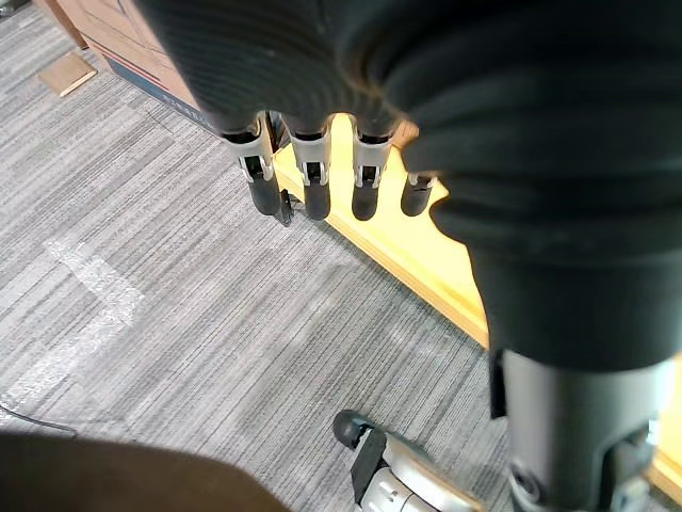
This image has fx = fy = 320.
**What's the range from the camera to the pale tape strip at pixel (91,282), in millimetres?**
614 millimetres

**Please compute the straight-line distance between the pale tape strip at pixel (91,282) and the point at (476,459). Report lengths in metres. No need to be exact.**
0.75 metres

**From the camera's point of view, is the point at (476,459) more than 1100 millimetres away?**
no

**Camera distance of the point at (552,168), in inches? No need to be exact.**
2 inches

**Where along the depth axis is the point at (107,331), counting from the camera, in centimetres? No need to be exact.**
57 centimetres

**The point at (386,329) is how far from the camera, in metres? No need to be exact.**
0.57 metres

